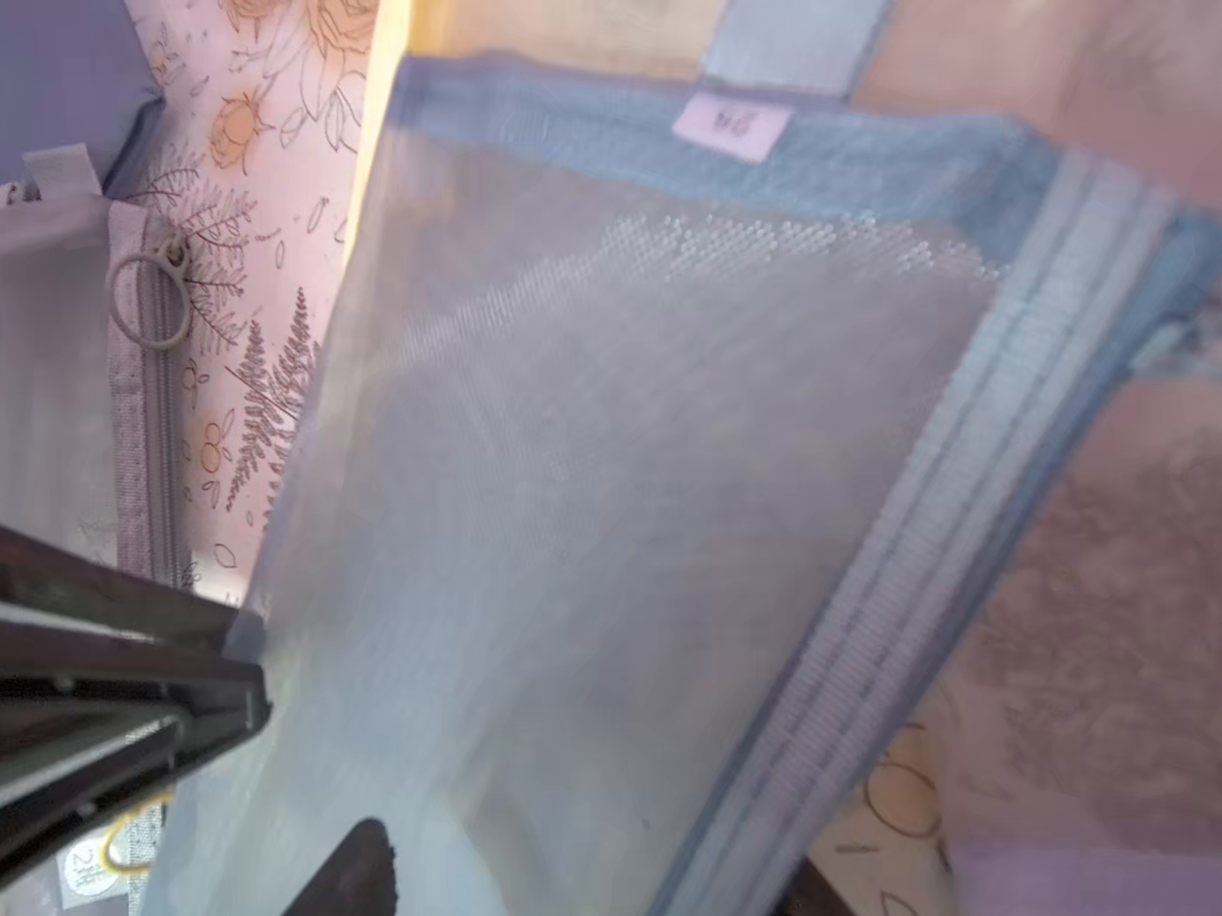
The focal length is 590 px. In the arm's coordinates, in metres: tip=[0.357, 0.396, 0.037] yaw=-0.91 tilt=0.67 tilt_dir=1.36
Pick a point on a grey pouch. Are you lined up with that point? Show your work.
Grey pouch: at (37, 75)
Spot straight below the gripper: (616, 805)
Offset right in the image ~ -0.213 m
Offset up in the image ~ 0.199 m
Image right, in the arm's axes = (cos(yaw), sin(yaw)) = (cos(-0.91), sin(-0.91)) = (0.614, -0.790)
Image up, in the arm's axes = (-sin(yaw), cos(yaw)) = (0.790, 0.614)
Move = offset right * image right + offset up * image up = -0.213 * (0.614, -0.790) + 0.199 * (0.790, 0.614) = (0.026, 0.290) m
New position = tip + move = (0.357, 0.396) + (0.026, 0.290) = (0.383, 0.686) m
Distance to move = sqrt(0.026**2 + 0.290**2) = 0.291 m
Lined up (within 0.02 m)? 0.291 >= 0.02, so no
